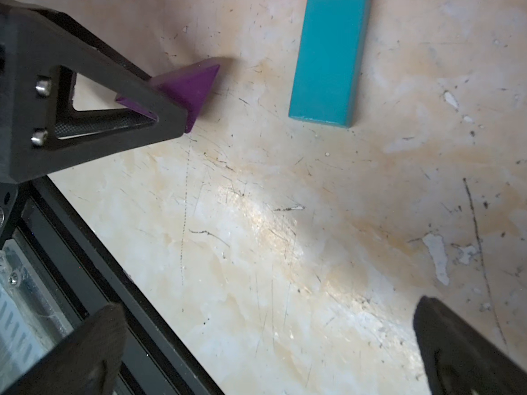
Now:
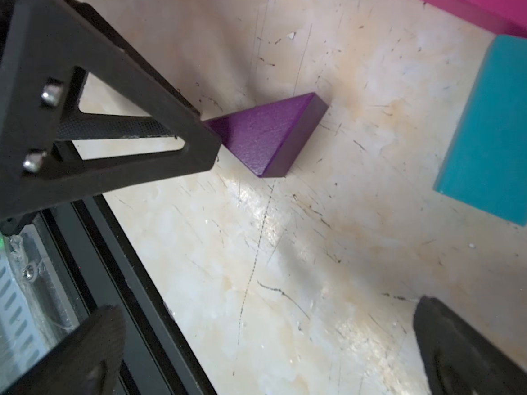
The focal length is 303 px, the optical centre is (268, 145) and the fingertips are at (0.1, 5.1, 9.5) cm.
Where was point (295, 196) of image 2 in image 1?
[205, 153]
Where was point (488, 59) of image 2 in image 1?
[307, 11]
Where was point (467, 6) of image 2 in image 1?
out of view
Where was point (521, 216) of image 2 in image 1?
[341, 117]
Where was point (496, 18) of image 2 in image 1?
out of view
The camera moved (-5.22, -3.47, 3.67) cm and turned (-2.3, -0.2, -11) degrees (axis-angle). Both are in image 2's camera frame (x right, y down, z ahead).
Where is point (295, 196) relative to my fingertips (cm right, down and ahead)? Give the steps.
Same point in image 1: (205, 153)
Lens distortion: small
Without the rotation = (205, 153) rotated by (2.3, 0.2, 11) degrees = (207, 129)
Parallax in x = 207 - 295 = -88 px
Pixels from centre = 207 - 268 = -61 px
Depth = (focal length * move right - pixels from centre * move ahead) / parallax = (303 * (-5.22) - (-61) * 3.67) / (-88) = (-1581.66 - (-223.87)) / (-88) = -1357.79 / (-88) = 15.4 cm
Right of the camera: about 1.4 cm
Down from the camera: about 2.4 cm
From the fingertips = (right, down, depth) - fingertips = (1.4, 2.4, 15.4) - (0.1, 5.1, 9.5) = (1.3, -2.7, 5.9) cm
Between the fingers? no
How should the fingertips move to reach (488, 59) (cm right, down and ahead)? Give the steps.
Same point in image 1: (307, 11)
Lens distortion: small
Without the rotation = (307, 11) rotated by (2.3, 0.2, 11) degrees = (335, 6)
Parallax in x = 335 - 488 = -153 px
Pixels from centre = 335 - 268 = 67 px
Depth = (focal length * move right - pixels from centre * move ahead) / parallax = (303 * (-5.22) - 67 * 3.67) / (-153) = (-1581.66 - 245.89) / (-153) = -1827.55 / (-153) = 11.9 cm
Right of the camera: about 8.7 cm
Down from the camera: about -3.2 cm
From the fingertips = (right, down, depth) - fingertips = (8.7, -3.2, 11.9) - (0.1, 5.1, 9.5) = (8.6, -8.3, 2.4) cm
Between the fingers? no
